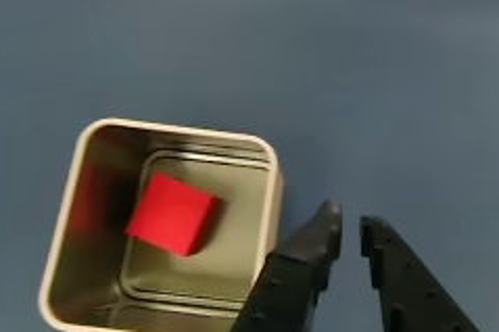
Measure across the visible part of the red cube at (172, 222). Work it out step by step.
Physical size ≈ 3.4 cm
Edge pixels: (161, 248), (189, 185)
Size in the image = √((189 − 161)² + (248 − 185)²) = 69 px
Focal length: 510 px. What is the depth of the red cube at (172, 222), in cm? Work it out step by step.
Depth = focal length × physical size / size in the image = 510 × 3.4 / 69 = 25.1 cm
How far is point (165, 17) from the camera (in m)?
0.325
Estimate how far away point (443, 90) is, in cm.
31.4
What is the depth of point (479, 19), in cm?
33.2
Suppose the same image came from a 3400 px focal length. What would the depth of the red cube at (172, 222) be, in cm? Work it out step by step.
Depth = focal length × physical size / size in the image = 3400 × 3.4 / 69 = 167.5 cm
